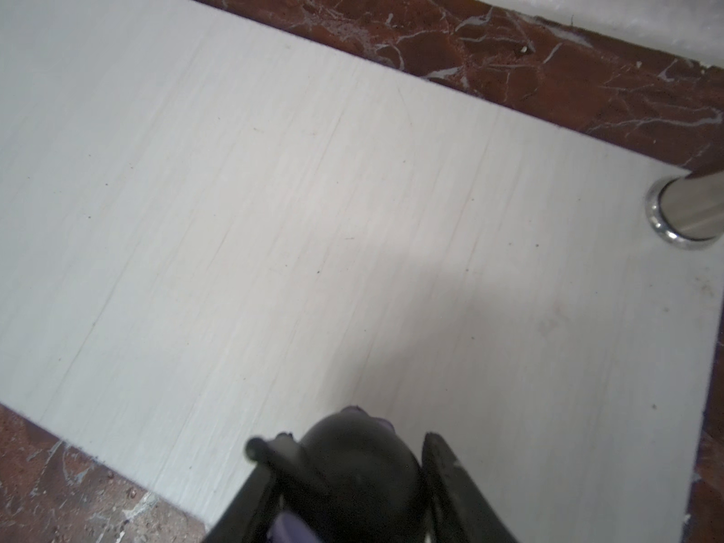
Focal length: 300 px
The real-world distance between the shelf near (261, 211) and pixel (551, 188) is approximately 12.9 cm.
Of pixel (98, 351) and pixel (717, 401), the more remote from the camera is pixel (717, 401).
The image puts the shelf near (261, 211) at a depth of 13.7 cm.
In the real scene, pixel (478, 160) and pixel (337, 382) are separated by 10.9 cm, point to point.
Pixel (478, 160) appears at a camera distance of 14.1 cm.
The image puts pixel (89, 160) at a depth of 14.4 cm.
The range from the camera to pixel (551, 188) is 13.7 cm.
